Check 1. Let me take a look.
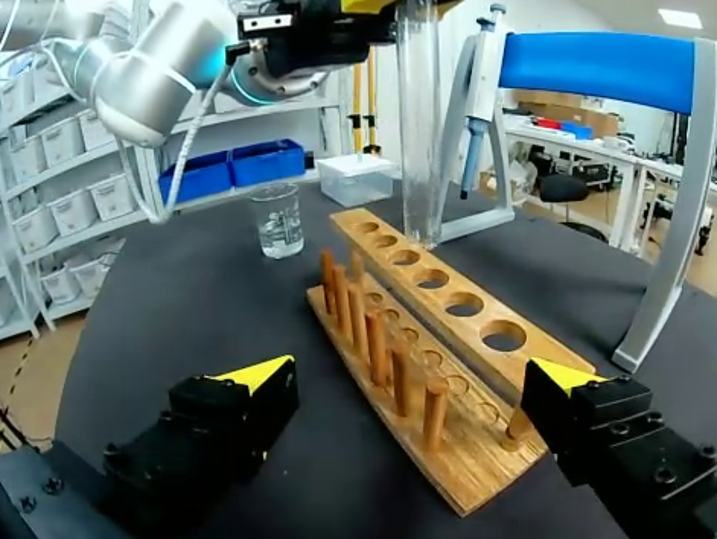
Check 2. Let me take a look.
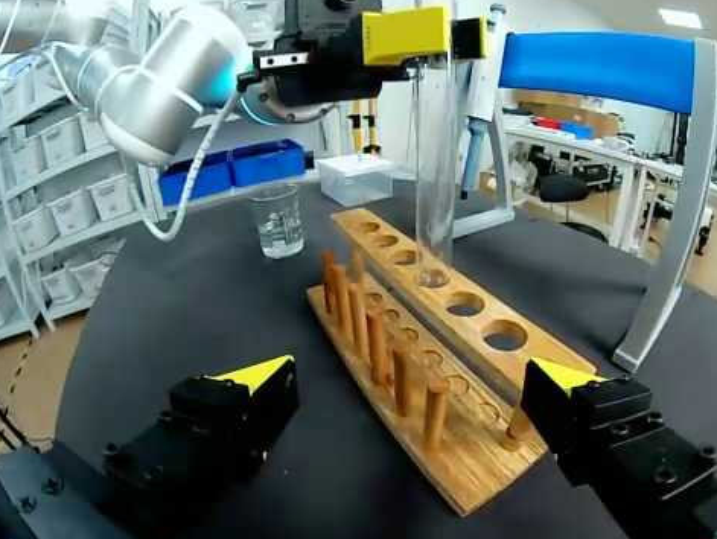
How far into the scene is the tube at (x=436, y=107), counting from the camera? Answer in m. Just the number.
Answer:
0.130
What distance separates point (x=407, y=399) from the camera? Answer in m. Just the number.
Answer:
0.172
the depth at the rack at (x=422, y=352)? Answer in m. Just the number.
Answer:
0.227
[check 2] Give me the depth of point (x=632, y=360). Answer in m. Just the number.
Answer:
0.177
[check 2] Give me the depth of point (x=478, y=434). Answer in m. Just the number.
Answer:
0.161
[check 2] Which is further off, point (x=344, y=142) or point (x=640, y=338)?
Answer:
point (x=344, y=142)
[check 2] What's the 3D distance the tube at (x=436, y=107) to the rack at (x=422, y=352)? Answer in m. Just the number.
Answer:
0.166
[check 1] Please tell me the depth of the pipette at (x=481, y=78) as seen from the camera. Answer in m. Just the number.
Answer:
0.264
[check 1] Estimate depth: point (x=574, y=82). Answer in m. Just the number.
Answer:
0.200
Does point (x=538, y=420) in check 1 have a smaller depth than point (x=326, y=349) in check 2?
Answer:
Yes
